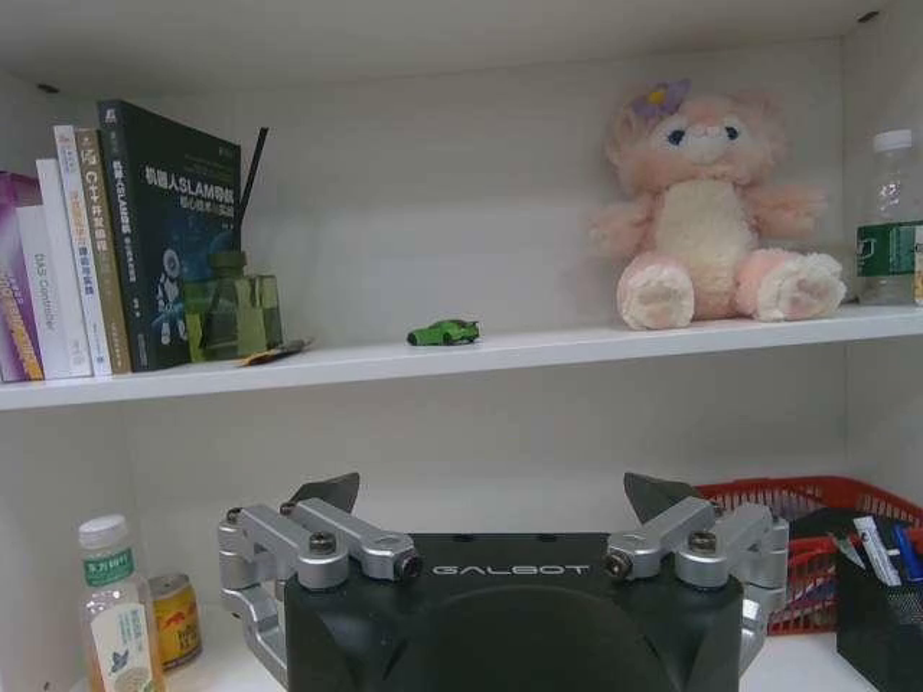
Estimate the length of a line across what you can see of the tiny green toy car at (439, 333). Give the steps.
True size ~ 7.6 cm
Edge pixels: (408, 333), (479, 333)
Apparent size = 479 - 408 = 71 px
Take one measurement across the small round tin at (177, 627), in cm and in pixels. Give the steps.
True size ~ 9.9 cm
Edge pixels: (170, 573), (182, 663)
Apparent size = sqrt((182 - 170)**2 + (663 - 573)**2) = 91 px
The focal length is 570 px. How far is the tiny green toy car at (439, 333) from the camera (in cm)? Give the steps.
Distance from the camera = focal length * true size / apparent size = 570 * 7.6 / 71 = 61.0 cm
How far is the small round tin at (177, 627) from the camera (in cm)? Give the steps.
Distance from the camera = focal length * true size / apparent size = 570 * 9.9 / 91 = 62.0 cm
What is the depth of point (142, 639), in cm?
55.2
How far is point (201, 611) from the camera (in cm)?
76.0
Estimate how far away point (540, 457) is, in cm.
75.6
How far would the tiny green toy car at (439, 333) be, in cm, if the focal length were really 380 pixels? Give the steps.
Distance from the camera = focal length * true size / apparent size = 380 * 7.6 / 71 = 40.7 cm
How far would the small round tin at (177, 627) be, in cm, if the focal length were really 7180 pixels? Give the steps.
Distance from the camera = focal length * true size / apparent size = 7180 * 9.9 / 91 = 781.1 cm
